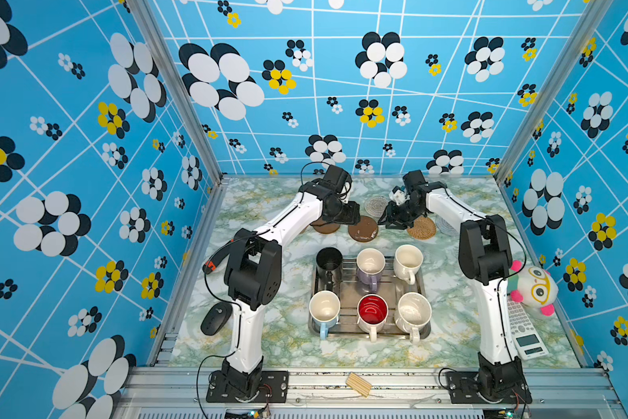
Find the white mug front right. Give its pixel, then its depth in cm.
(414, 312), 86.6 cm
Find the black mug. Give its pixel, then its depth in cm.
(329, 261), 94.8 cm
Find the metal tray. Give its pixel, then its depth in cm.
(372, 297), 82.4 cm
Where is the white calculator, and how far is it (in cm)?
(520, 322), 84.1 cm
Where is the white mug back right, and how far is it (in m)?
(409, 254), 0.907 m
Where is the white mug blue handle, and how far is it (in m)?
(324, 308), 0.875 m
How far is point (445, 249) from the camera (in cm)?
101.3
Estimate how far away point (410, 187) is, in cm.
91.3
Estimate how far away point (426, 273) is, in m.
0.955
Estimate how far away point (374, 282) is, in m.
0.864
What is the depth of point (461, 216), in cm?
66.8
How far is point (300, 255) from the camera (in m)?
1.008
